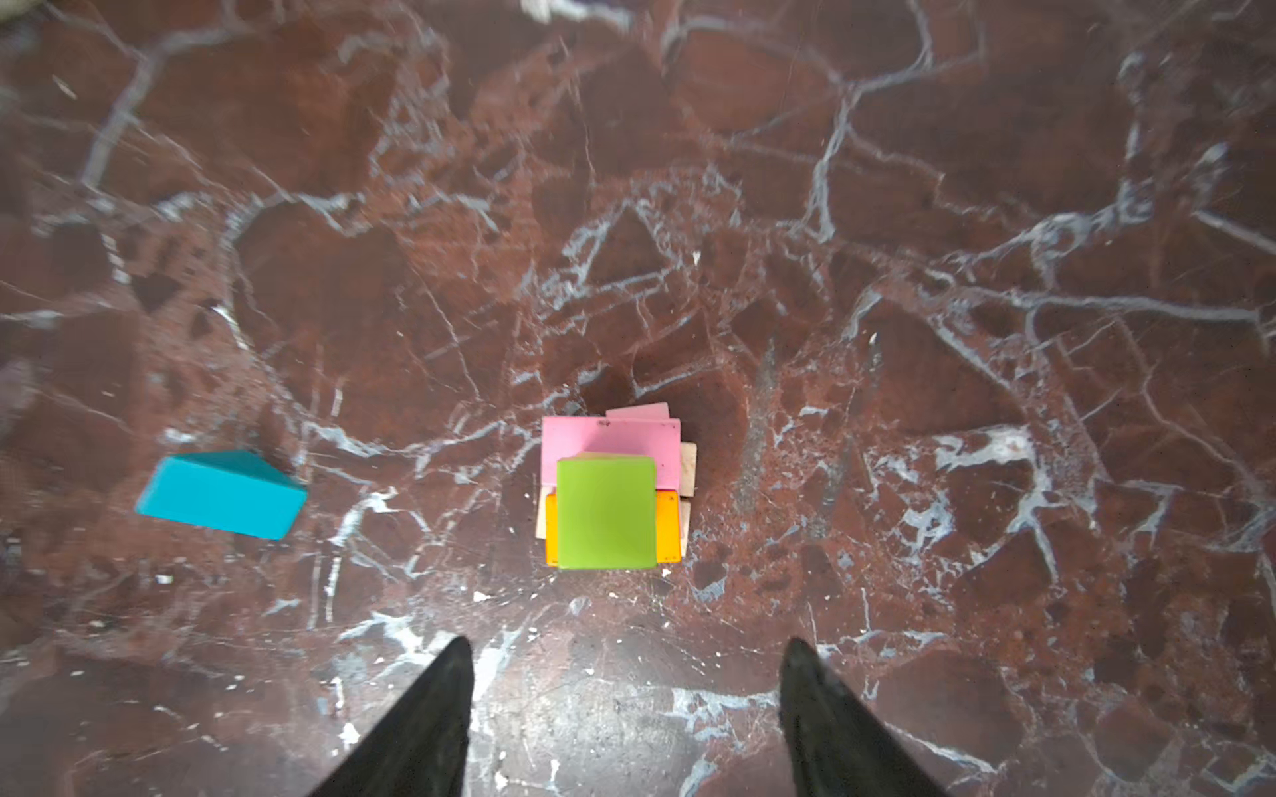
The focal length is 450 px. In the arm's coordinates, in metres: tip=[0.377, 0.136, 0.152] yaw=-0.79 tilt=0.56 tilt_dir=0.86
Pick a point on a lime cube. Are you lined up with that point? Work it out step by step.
Lime cube: pixel (606, 513)
Going straight down, the gripper lands at: (631, 528)
Offset right in the picture: about -0.006 m
Offset up in the picture: about 0.021 m
Picture right, in the arm's axes = (cos(yaw), sin(yaw)) = (cos(-0.79), sin(-0.79)) = (0.704, -0.710)
Picture up, in the arm's axes = (-sin(yaw), cos(yaw)) = (0.710, 0.704)
Move = offset right * picture right + offset up * picture up = -0.006 * (0.704, -0.710) + 0.021 * (0.710, 0.704) = (0.011, 0.019) m
New position = tip + move = (0.377, 0.136) + (0.011, 0.019) = (0.388, 0.155) m
Length of the move = sqrt(0.011^2 + 0.019^2) = 0.022 m
Lined up (within 0.02 m)? 0.022 >= 0.02, so no
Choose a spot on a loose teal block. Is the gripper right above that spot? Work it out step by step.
Loose teal block: pixel (220, 493)
Going straight down, the gripper lands at: (631, 528)
Offset right in the picture: about -0.201 m
Offset up in the picture: about 0.020 m
Picture right, in the arm's axes = (cos(yaw), sin(yaw)) = (cos(-0.79), sin(-0.79)) = (0.704, -0.710)
Picture up, in the arm's axes = (-sin(yaw), cos(yaw)) = (0.710, 0.704)
Move = offset right * picture right + offset up * picture up = -0.201 * (0.704, -0.710) + 0.020 * (0.710, 0.704) = (-0.127, 0.157) m
New position = tip + move = (0.377, 0.136) + (-0.127, 0.157) = (0.250, 0.293) m
Length of the move = sqrt((-0.127)^2 + 0.157^2) = 0.202 m
Lined up (within 0.02 m)? 0.202 >= 0.02, so no
